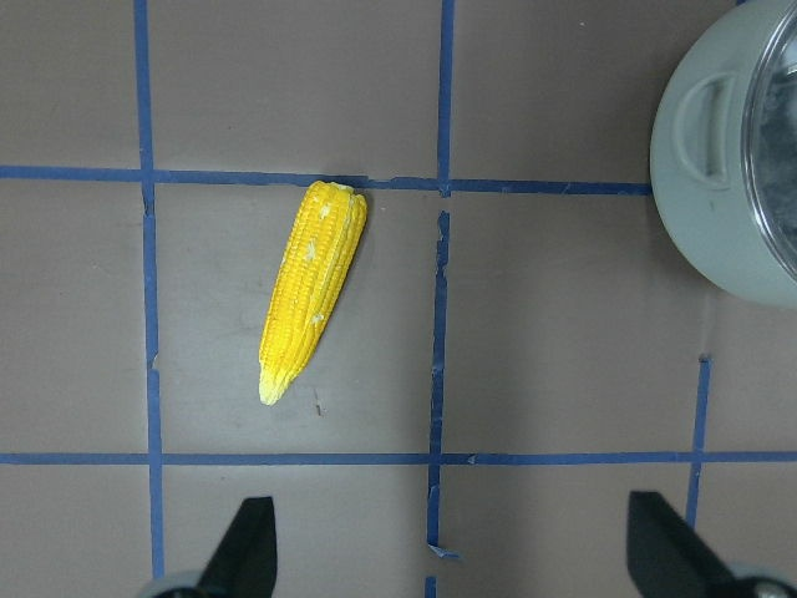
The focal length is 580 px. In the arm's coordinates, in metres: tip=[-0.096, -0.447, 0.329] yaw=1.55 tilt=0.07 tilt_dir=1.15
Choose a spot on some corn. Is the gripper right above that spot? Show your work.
Corn: at (330, 218)
Where the gripper would land: (392, 317)
Offset right in the picture ~ -0.048 m
Offset up in the picture ~ 0.083 m
Picture right, in the arm's axes = (cos(yaw), sin(yaw)) = (cos(1.55), sin(1.55)) = (0.021, 1.000)
Picture up, in the arm's axes = (-sin(yaw), cos(yaw)) = (-1.000, 0.021)
Move = offset right * picture right + offset up * picture up = -0.048 * (0.021, 1.000) + 0.083 * (-1.000, 0.021) = (-0.084, -0.046) m
New position = tip + move = (-0.096, -0.447) + (-0.084, -0.046) = (-0.180, -0.493) m
Distance to move = sqrt((-0.084)**2 + (-0.046)**2) = 0.096 m
Lined up (within 0.02 m)? 0.096 >= 0.02, so no
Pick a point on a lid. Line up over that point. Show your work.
Lid: at (770, 111)
Where the gripper would land: (392, 317)
Offset right in the picture ~ 0.235 m
Offset up in the picture ~ 0.147 m
Picture right, in the arm's axes = (cos(yaw), sin(yaw)) = (cos(1.55), sin(1.55)) = (0.021, 1.000)
Picture up, in the arm's axes = (-sin(yaw), cos(yaw)) = (-1.000, 0.021)
Move = offset right * picture right + offset up * picture up = 0.235 * (0.021, 1.000) + 0.147 * (-1.000, 0.021) = (-0.142, 0.238) m
New position = tip + move = (-0.096, -0.447) + (-0.142, 0.238) = (-0.238, -0.209) m
Distance to move = sqrt((-0.142)**2 + 0.238**2) = 0.277 m
Already lined up (within 0.02 m)? 0.277 >= 0.02, so no
